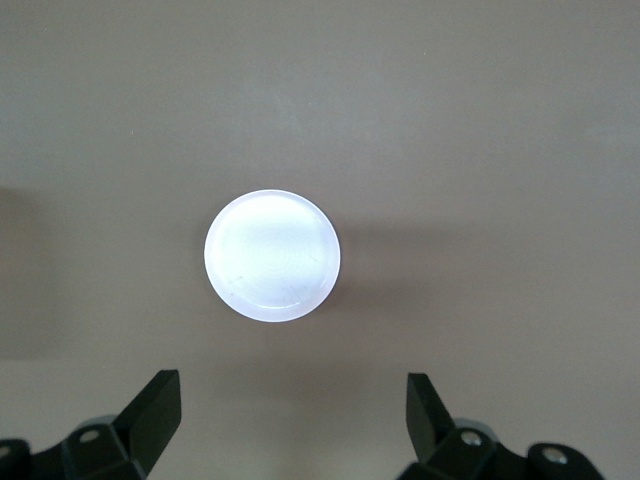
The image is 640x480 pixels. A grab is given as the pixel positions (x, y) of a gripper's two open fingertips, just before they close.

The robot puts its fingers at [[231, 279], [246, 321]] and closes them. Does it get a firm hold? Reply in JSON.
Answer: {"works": false, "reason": "finger_hits_object"}

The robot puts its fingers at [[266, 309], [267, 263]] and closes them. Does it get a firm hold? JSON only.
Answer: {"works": false, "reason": "too_narrow"}

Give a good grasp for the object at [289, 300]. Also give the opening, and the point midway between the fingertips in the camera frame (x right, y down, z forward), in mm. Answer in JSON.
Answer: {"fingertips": [[268, 292], [268, 330]], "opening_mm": 57, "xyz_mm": [-77, 100, 551]}

